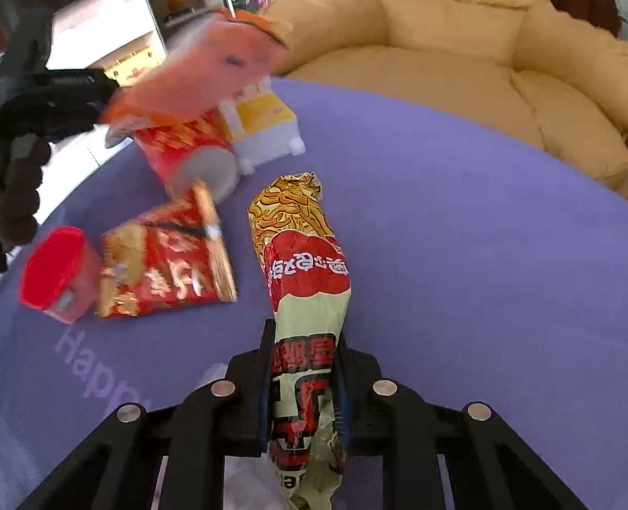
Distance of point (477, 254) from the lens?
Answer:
~16.5 cm
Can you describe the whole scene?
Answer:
A purple-covered table fills most of the view, with a black gripper in the foreground holding a tall, narrow packet. To the left are a red cup-like container, a red and gold packet, a red can and a white and yellow item, while another black gripper holds an orange packet above them. A tan sofa stands behind the table.
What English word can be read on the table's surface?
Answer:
The word "Happy" is printed on it in pale letters.
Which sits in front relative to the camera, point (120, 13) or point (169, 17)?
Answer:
point (120, 13)
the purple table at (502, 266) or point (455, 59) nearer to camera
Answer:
the purple table at (502, 266)
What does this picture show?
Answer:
A black gripper holds a long snack packet over a purple table, with a few other packaged items and containers nearby.
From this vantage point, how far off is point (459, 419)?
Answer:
~6.5 cm
